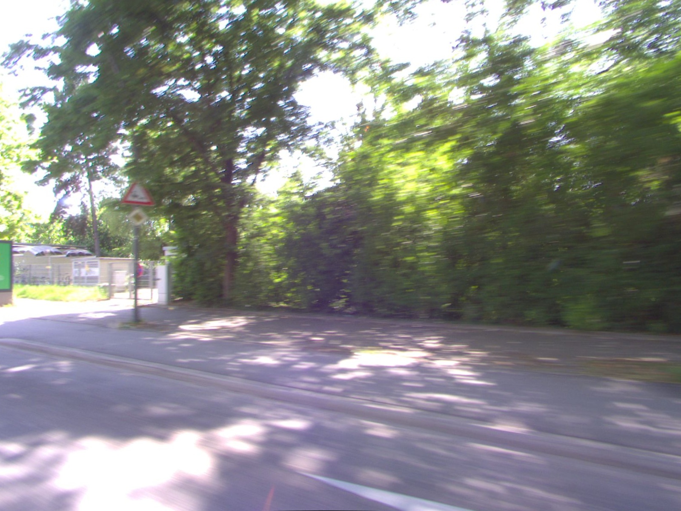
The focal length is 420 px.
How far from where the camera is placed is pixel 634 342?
314 inches

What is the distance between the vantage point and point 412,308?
10.9 metres

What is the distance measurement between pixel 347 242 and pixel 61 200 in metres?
30.8

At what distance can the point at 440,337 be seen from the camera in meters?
8.63

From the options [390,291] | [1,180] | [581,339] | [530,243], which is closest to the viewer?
[581,339]

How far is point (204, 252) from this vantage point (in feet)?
50.1

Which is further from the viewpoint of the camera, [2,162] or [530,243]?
[2,162]

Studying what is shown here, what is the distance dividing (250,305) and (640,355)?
10.5 metres

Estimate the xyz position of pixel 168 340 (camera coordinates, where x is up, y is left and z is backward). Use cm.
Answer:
(-163, 346, -824)

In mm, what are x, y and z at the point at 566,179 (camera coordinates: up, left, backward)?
(1449, -4521, -8590)

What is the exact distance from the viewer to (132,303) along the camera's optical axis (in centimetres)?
1615

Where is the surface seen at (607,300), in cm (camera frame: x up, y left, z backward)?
(-88, -531, -854)

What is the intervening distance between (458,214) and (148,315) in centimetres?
943

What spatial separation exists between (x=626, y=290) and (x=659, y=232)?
50.1 inches

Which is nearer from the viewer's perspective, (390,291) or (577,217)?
(577,217)

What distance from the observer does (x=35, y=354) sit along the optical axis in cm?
762

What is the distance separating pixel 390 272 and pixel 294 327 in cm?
288

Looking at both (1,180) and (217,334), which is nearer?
(217,334)

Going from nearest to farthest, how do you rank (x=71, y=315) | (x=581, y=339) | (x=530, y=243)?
(x=581, y=339), (x=530, y=243), (x=71, y=315)

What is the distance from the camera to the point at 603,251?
334 inches

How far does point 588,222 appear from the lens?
8867mm

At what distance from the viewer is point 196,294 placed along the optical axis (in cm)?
1550

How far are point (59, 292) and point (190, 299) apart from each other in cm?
782
